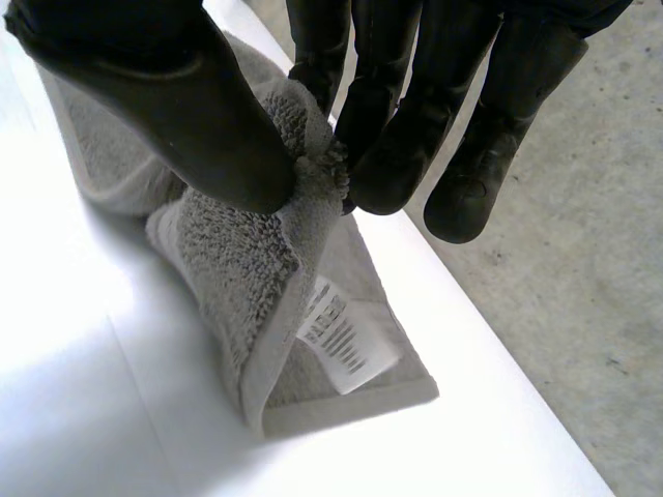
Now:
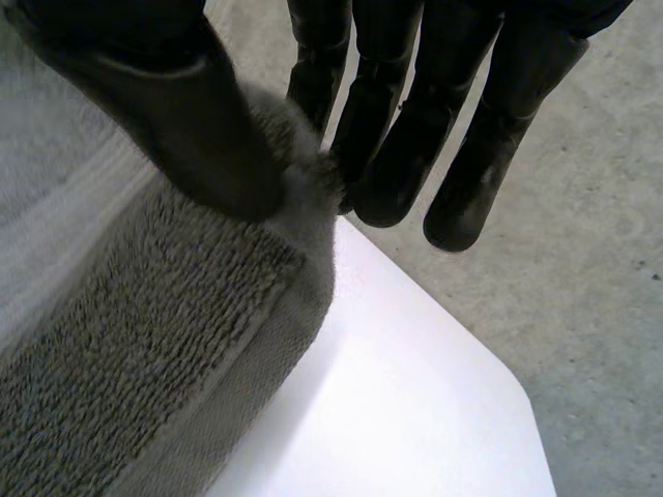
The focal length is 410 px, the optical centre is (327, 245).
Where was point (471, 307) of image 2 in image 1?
[618, 465]
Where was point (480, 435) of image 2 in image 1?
out of view
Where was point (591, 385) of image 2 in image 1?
out of view
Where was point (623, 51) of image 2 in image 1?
out of view
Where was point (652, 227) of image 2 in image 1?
out of view
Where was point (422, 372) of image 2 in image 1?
out of view
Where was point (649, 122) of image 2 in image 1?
out of view
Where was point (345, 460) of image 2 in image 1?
out of view
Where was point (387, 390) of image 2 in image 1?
out of view
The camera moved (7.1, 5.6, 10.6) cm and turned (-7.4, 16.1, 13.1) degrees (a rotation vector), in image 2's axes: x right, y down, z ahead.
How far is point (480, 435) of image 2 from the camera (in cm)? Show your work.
Match in image 1: out of view, so can't triangulate
Depth by eye ≈ 36.1 cm
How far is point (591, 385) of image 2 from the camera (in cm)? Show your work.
Match in image 1: out of view, so can't triangulate
Depth by eye ≈ 53.8 cm
